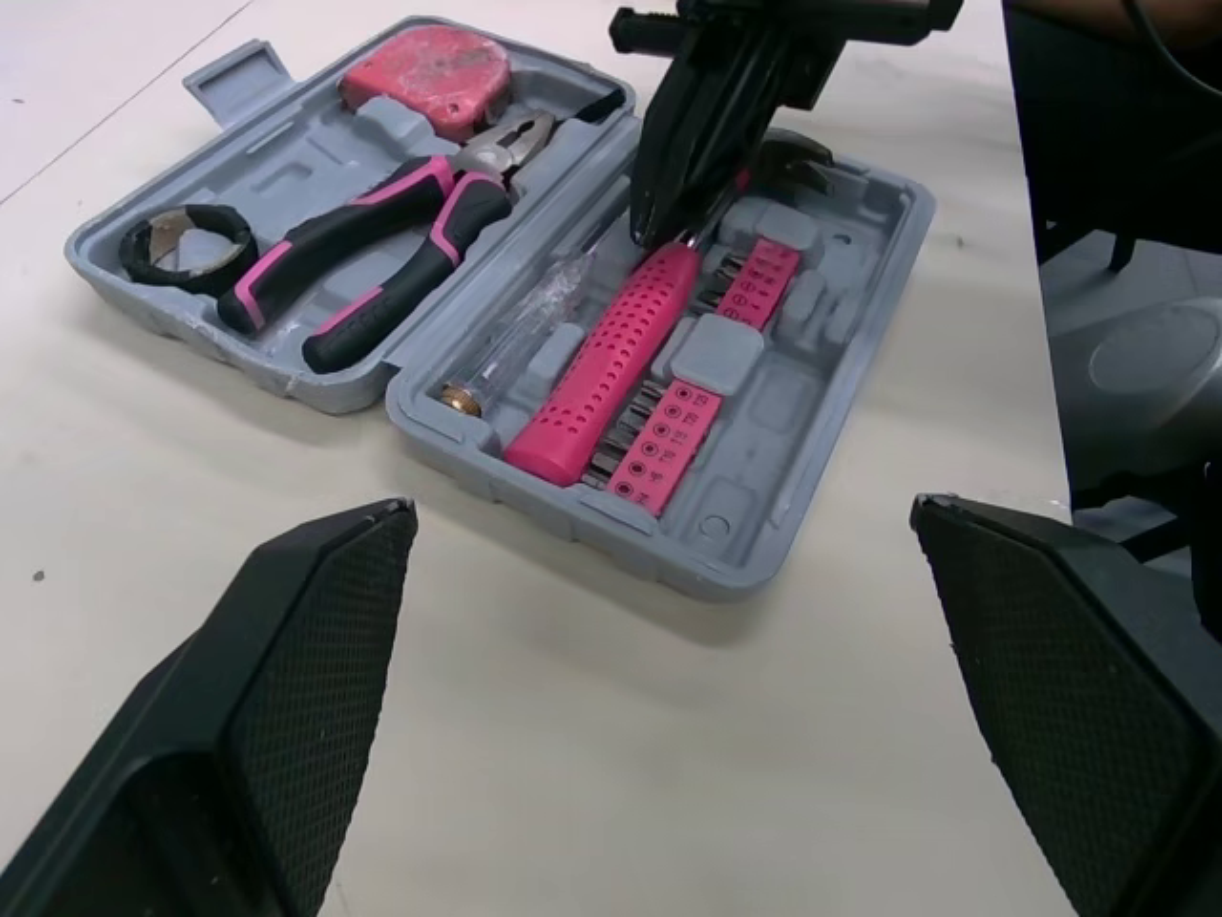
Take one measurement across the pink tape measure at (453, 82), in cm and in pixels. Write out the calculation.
Actual size ~ 5.8 cm
Opposite edges: (368, 55), (501, 98)
Apparent size = sqrt((501 - 368)**2 + (98 - 55)**2) = 140 px
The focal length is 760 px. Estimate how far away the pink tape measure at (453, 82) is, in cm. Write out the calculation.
Depth = focal length * actual size / apparent size = 760 * 5.8 / 140 = 31.5 cm
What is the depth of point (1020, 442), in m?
0.242
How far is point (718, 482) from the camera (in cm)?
21.2
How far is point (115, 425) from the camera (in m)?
0.221
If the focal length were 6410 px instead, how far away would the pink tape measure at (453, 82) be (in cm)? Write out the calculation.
Depth = focal length * actual size / apparent size = 6410 * 5.8 / 140 = 265.6 cm
